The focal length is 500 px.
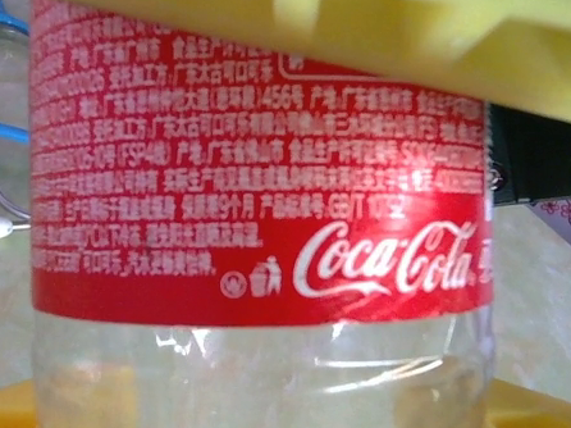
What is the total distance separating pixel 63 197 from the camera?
0.205 feet

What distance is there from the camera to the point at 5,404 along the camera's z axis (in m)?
0.072

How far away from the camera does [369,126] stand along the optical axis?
5.5 centimetres

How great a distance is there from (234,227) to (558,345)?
446mm

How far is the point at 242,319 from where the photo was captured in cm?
5.4

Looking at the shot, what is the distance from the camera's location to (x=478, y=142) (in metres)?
0.063

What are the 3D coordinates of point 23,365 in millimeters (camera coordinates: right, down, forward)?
(-114, 66, 215)

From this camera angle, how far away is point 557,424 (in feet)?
0.232

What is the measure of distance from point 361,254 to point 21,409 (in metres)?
0.055

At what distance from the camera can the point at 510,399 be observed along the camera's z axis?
3.03 inches

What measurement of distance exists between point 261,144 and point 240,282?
15 millimetres

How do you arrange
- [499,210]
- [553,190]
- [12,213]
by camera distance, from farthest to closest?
[499,210], [12,213], [553,190]

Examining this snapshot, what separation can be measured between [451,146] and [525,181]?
51mm

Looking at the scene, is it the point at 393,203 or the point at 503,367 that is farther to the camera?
the point at 503,367

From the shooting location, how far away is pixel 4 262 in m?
0.238

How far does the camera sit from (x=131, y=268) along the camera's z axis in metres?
0.057

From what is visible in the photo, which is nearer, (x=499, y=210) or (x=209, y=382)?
(x=209, y=382)

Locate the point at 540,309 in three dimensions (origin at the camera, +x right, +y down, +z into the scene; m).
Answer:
(0.218, 0.081, 0.444)

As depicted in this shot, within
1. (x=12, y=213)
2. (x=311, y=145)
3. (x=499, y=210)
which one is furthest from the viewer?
(x=499, y=210)

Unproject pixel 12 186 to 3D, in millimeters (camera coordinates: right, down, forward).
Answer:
(-149, -15, 264)

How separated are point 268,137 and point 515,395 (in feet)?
0.186

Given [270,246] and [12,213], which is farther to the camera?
[12,213]

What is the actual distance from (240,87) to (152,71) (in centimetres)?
1.0
